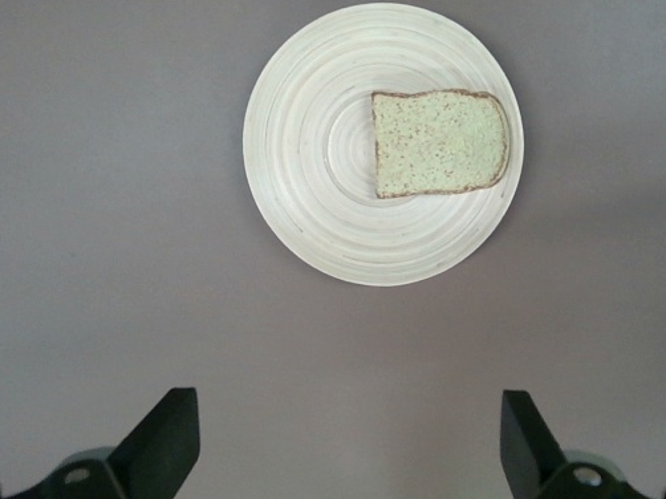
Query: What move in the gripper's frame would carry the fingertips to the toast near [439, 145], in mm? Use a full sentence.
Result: The TCP reaches the toast near [439, 145] after a tool-frame translation of 71 mm to the right, 114 mm up and 395 mm forward.
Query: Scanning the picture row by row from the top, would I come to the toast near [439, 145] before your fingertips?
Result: Yes.
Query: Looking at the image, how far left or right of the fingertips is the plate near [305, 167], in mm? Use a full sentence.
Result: Measured sideways from the fingers, the position of the plate near [305, 167] is 78 mm to the left.
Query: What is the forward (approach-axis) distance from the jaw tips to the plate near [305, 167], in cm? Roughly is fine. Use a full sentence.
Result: The fingertips would draw even with the plate near [305, 167] after a forward move of 43 cm.
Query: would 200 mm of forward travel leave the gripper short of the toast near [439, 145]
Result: yes
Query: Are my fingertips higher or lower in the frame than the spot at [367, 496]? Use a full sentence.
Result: In the frame, the fingertips appear higher than the spot at [367, 496].
